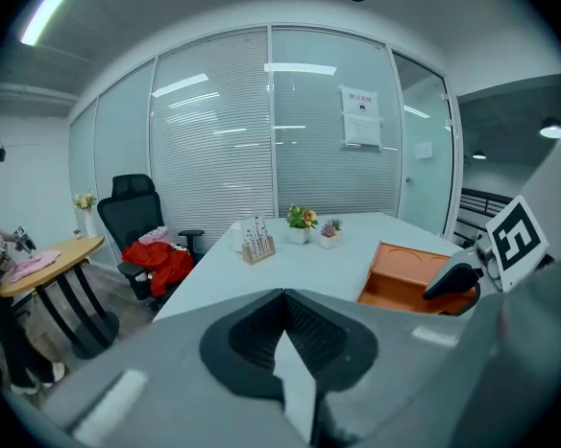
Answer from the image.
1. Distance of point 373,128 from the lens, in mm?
866 millimeters
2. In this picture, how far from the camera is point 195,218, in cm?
109 centimeters
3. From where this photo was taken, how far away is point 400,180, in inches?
39 inches
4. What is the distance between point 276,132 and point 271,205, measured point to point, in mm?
524 millimeters
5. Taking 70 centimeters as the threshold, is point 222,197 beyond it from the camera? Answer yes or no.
Yes
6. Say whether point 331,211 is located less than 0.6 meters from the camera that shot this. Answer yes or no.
No
